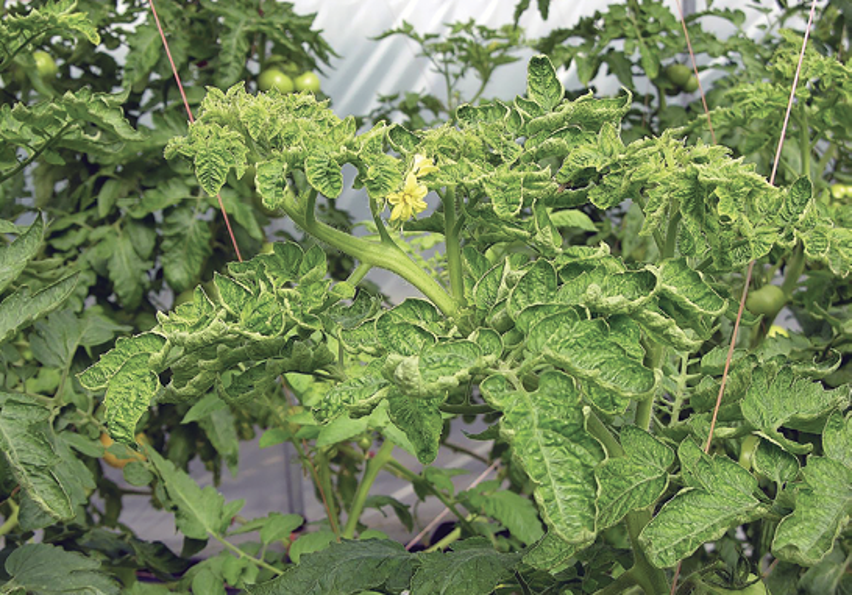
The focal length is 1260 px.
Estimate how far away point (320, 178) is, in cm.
76.8
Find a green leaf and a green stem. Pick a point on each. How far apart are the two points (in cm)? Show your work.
Green leaf: at (551, 448), depth ≈ 67.2 cm
Green stem: at (372, 255), depth ≈ 83.3 cm
Gap in the image plane ≈ 15.0 cm
Depth gap = 83.3 - 67.2 = 16.1 cm
Straight-line distance = sqrt(gap in the image plane^2 + depth gap^2) = sqrt(15.0^2 + 16.1^2) = 22.0 cm
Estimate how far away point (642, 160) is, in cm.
81.0
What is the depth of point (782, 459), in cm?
77.5
